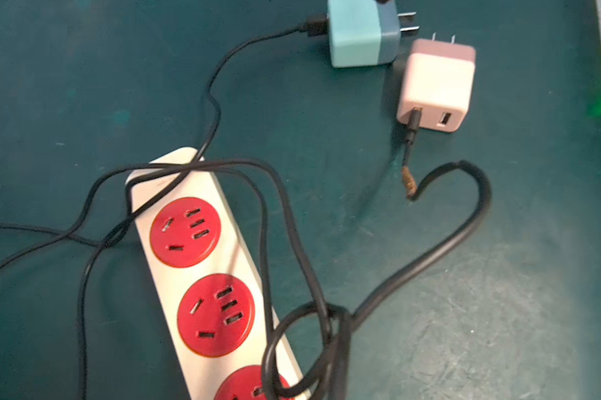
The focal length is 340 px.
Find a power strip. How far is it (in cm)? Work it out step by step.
Position in the image: (215, 315)
Edges: (175, 347), (264, 319)
Apparent span = √((264 - 175)² + (347 - 319)²) = 93 px
Real span ≈ 4.3 cm
Distance from the camera = focal length · real span / apparent span = 340 · 4.3 / 93 = 15.7 cm
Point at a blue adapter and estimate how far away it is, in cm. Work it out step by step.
Position in the image: (358, 32)
Edges: (328, 31), (400, 25)
Apparent span = √((400 - 328)² + (31 - 25)²) = 72 px
Real span ≈ 4.6 cm
Distance from the camera = focal length · real span / apparent span = 340 · 4.6 / 72 = 21.7 cm
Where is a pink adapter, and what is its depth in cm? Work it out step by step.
Position in the image: (438, 85)
Edges: (402, 79), (471, 91)
Apparent span = √((471 - 402)² + (91 - 79)²) = 70 px
Real span ≈ 4.0 cm
Distance from the camera = focal length · real span / apparent span = 340 · 4.0 / 70 = 19.4 cm
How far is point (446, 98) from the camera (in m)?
0.196
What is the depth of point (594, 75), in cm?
23.3
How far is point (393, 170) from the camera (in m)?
0.212
